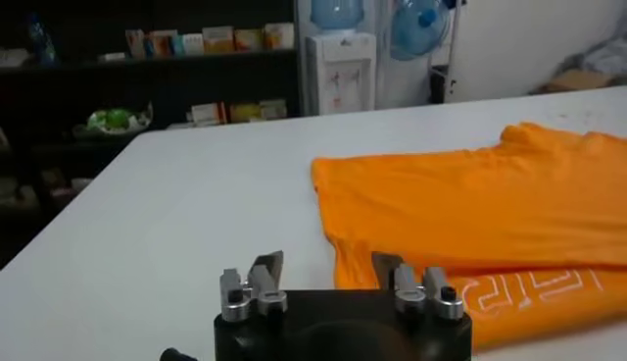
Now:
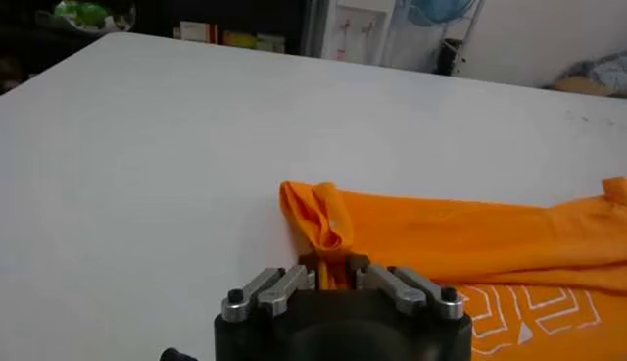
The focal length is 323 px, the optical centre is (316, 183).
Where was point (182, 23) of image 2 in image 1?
[193, 107]
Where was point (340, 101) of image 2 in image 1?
[336, 150]
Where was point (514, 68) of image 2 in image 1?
[506, 77]
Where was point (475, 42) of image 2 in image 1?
[461, 63]
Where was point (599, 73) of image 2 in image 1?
[591, 62]
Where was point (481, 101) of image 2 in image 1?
[463, 122]
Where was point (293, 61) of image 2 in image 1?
[294, 123]
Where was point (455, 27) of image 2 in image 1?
[438, 55]
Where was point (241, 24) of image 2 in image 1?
[244, 96]
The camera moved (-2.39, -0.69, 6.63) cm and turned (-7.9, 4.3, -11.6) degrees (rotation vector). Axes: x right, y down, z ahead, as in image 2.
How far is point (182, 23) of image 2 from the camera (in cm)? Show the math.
Match in image 1: (193, 107)
Lens distortion: small
With the camera's turn undone = (193, 107) rotated by (7.9, -4.3, 11.6) degrees = (182, 27)
Parallax in y = 27 - 23 = 4 px, too small to triangulate
Depth by eye ≈ 156.4 cm
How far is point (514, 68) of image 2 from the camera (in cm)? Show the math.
Match in image 1: (506, 77)
Lens distortion: small
With the camera's turn undone = (506, 77) rotated by (7.9, -4.3, 11.6) degrees = (504, 70)
Parallax in x = 504 - 514 = -10 px
Pixels from centre = 504 - 316 = 188 px
Depth = (focal length * move right - pixels from centre * move ahead) / parallax = (323 * (-2.39) - 188 * 6.63) / (-10) = (-771.97 - 1246.44) / (-10) = -2018.41 / (-10) = 201.8 cm
